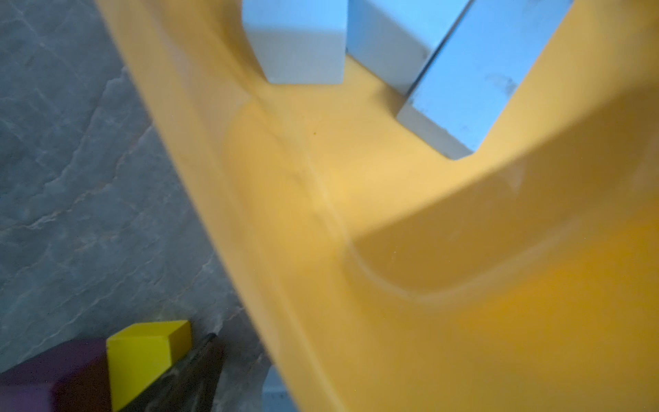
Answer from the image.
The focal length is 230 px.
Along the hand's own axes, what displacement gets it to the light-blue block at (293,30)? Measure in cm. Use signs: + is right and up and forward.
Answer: (-1.0, 10.1, 1.8)
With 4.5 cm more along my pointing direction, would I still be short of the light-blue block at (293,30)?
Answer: no
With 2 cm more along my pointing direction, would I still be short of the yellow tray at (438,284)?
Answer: no
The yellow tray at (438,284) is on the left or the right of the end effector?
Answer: right
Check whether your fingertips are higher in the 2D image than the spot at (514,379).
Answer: yes
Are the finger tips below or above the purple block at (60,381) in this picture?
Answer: above
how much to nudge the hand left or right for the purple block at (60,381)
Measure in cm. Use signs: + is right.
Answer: -8.3
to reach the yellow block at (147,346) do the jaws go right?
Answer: no
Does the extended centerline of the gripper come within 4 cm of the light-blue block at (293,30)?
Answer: no
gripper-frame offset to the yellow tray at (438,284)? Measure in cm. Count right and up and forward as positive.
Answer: (4.4, 2.1, 0.7)
